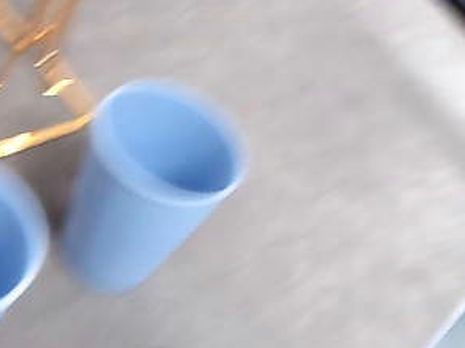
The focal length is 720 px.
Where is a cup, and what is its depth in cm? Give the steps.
Pixel: (164, 158)
Opposite edges: (64, 250), (208, 105)
Span in the image = √((208 - 64)² + (250 - 105)²) = 204 px
Real span ≈ 12.3 cm
Depth = focal length · real span / span in the image = 720 · 12.3 / 204 = 43.4 cm
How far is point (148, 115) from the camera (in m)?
0.409
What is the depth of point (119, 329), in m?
0.428
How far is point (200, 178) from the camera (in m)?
0.420
